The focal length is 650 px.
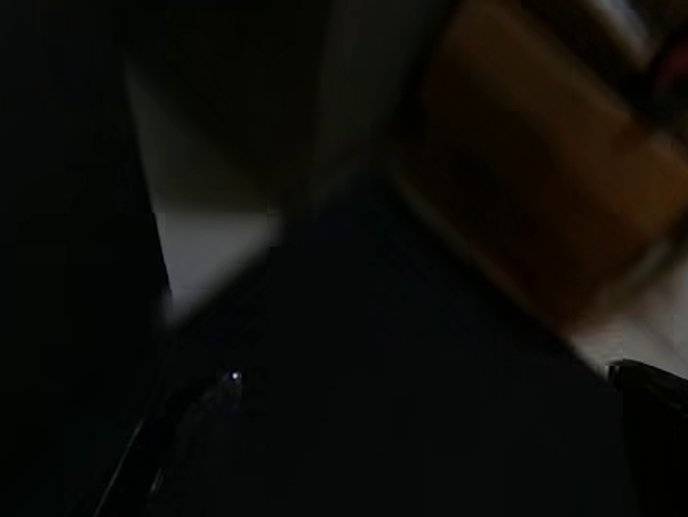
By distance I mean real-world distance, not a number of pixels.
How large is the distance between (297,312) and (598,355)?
44.0 centimetres

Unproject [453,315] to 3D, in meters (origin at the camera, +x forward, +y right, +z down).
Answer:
(0.876, 0.153, 0.079)

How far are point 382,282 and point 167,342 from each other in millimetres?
297

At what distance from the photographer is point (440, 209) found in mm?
971

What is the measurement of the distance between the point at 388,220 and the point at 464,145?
0.15 metres

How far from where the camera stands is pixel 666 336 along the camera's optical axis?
37.37 inches

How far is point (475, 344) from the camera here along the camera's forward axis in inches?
33.86

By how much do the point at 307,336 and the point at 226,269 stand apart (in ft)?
0.55

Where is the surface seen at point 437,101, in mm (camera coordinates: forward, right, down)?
(903, 133, -221)

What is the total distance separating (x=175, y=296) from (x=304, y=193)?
26.1 cm

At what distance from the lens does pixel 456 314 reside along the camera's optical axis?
0.88 m

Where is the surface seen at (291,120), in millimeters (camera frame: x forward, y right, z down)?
(954, -76, -204)

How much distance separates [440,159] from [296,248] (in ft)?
0.83

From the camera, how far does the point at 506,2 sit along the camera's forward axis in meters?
0.81

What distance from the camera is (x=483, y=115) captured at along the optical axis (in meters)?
0.86

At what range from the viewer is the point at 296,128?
96.1 cm

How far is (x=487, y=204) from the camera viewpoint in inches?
36.30

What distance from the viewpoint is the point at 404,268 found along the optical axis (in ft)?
2.97
